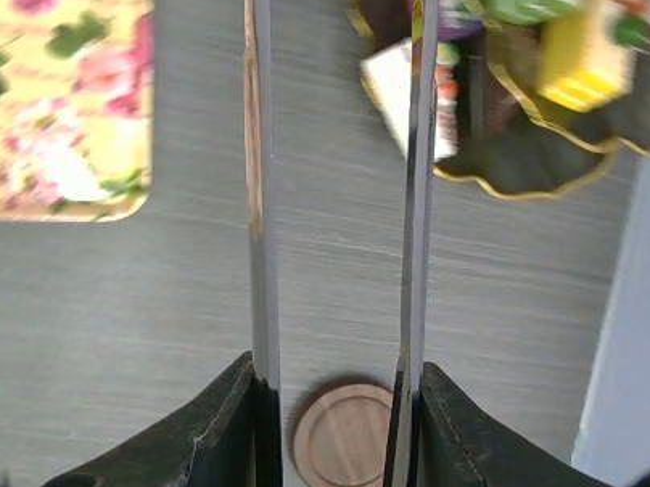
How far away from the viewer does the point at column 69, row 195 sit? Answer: Its depth is about 392 millimeters.
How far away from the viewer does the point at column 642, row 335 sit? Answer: Its depth is about 533 millimeters.
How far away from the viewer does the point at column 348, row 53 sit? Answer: Its depth is about 435 millimeters.
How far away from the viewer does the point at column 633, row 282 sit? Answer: Its depth is about 554 millimeters.
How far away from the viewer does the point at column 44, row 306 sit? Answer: Its depth is about 394 millimeters.
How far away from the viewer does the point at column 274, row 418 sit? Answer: Its depth is about 133 millimeters.
